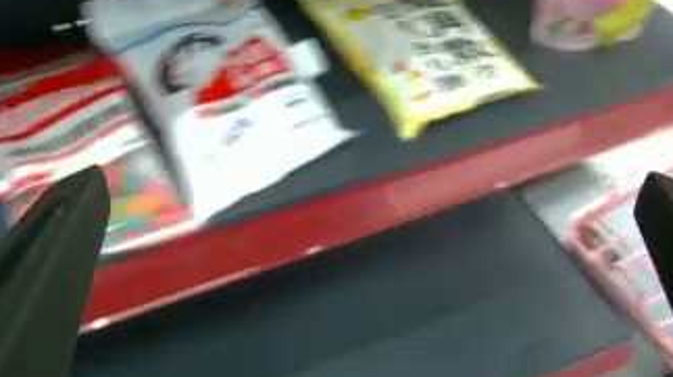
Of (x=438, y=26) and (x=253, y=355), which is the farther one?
(x=253, y=355)

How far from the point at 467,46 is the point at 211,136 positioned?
0.244m

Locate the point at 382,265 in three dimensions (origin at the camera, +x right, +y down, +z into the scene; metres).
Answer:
(0.064, 0.110, 0.953)

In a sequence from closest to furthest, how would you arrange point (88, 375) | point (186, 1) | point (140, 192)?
point (140, 192), point (186, 1), point (88, 375)

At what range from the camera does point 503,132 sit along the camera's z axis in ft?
1.865

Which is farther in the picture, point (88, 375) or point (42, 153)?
point (88, 375)

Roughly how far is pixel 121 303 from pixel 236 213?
0.337ft

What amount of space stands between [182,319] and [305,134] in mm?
452

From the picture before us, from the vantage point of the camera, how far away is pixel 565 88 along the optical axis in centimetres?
60.9

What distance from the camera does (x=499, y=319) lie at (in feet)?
2.965

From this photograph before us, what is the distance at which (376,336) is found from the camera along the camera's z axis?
0.879m

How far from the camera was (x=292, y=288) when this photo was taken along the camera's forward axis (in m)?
0.925

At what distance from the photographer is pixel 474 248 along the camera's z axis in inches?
38.54

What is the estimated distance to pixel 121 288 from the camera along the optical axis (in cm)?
47.4

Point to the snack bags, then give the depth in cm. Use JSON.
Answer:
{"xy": [215, 76], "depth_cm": 54.1}

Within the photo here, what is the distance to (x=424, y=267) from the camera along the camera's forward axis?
0.953 meters

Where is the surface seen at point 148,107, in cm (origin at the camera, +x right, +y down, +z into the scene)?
(-14.6, -6.2, 53.4)

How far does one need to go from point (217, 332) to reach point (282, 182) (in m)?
0.421
